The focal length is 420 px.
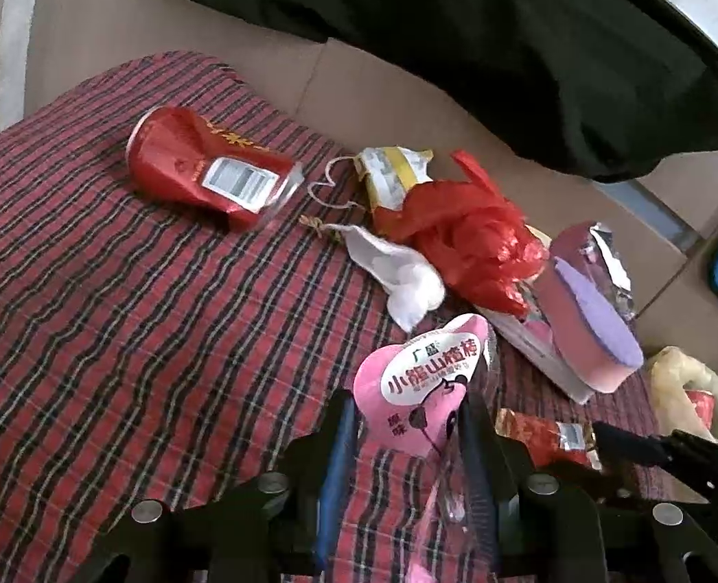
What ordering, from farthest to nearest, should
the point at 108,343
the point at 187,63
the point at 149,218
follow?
the point at 187,63 → the point at 149,218 → the point at 108,343

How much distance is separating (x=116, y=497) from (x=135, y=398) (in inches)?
1.75

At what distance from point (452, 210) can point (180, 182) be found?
15.5 centimetres

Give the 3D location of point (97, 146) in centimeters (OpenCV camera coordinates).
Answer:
(-19.4, -10.4, 25.4)

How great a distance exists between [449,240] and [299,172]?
0.323ft

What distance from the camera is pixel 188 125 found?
0.230 metres

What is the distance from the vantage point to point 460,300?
290 mm

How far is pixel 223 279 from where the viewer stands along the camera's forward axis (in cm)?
22.4

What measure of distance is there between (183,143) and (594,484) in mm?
294

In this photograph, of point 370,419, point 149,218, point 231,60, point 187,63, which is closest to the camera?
point 370,419

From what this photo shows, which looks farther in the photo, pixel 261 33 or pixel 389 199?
pixel 261 33

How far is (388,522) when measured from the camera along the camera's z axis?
162 millimetres

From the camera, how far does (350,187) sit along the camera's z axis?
0.346 m

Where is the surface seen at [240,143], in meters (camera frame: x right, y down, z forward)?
(-0.079, -0.095, 0.256)

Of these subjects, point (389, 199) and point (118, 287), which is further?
point (389, 199)

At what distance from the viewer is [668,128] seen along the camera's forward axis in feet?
0.862

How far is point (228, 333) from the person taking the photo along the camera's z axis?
0.201 metres

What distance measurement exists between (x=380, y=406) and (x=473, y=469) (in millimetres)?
35

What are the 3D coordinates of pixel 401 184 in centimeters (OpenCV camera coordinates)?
(3.2, -8.2, 31.3)

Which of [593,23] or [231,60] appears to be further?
[231,60]

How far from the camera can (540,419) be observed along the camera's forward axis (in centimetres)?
22.1

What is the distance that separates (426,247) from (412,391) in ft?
0.501

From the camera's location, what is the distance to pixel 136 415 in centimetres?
15.4
